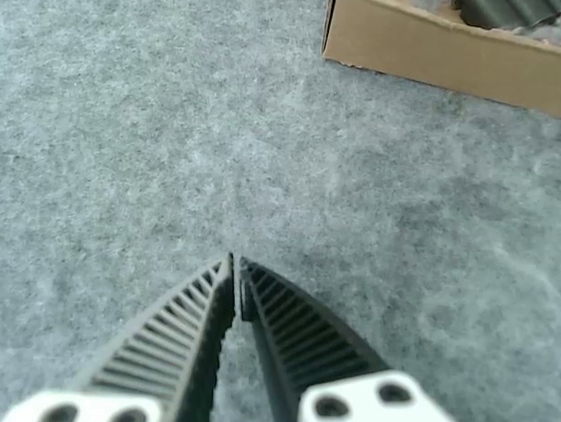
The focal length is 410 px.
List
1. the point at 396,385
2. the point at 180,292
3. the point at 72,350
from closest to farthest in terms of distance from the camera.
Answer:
the point at 396,385 < the point at 180,292 < the point at 72,350

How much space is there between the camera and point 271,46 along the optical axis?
198 millimetres

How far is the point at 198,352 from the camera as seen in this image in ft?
0.298

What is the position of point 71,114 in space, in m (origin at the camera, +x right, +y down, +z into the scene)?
(-0.096, -0.044, 0.187)

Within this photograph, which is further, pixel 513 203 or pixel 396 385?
pixel 513 203

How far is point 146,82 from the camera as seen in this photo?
0.193 meters

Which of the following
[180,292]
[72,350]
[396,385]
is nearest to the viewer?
[396,385]

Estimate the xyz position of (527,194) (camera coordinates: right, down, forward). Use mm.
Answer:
(100, -7, 168)

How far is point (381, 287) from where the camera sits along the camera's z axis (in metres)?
0.157

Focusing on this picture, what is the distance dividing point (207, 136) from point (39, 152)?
0.244 ft

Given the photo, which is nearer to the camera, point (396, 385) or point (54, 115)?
point (396, 385)

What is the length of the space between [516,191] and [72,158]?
18.9 cm

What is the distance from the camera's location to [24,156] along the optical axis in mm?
180

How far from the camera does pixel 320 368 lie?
8.7cm

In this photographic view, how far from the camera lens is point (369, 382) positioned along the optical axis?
7.6 cm

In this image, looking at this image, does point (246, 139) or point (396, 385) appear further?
point (246, 139)

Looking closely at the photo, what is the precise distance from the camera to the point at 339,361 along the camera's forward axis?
88mm

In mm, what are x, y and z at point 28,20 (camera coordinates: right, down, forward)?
(-129, -97, 209)

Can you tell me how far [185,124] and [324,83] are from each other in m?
0.067

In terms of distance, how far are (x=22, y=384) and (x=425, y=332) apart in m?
0.148

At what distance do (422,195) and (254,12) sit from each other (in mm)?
123

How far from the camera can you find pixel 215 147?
0.180 metres

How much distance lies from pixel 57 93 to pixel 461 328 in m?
0.201
